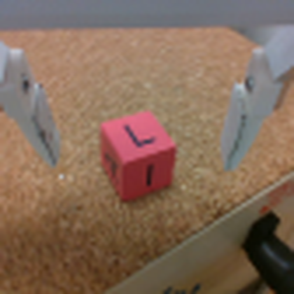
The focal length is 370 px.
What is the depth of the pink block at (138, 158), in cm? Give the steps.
Real size: about 4.8 cm
Opposite edges: (138, 113), (138, 194)
Apparent size = 194 - 113 = 81 px
Depth = focal length * real size / apparent size = 370 * 4.8 / 81 = 21.9 cm
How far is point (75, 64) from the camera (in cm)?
31.9
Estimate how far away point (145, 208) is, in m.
0.220
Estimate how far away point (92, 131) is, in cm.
26.4
